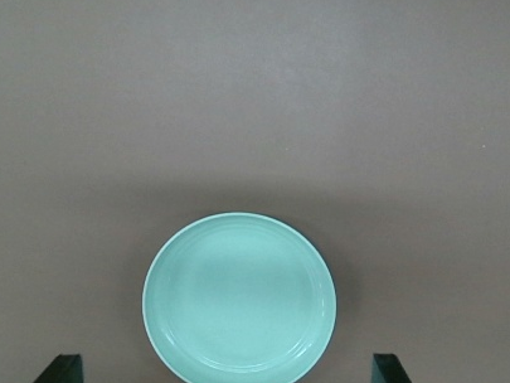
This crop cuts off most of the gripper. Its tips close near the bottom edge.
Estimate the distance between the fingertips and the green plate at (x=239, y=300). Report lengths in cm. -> 36.0 centimeters
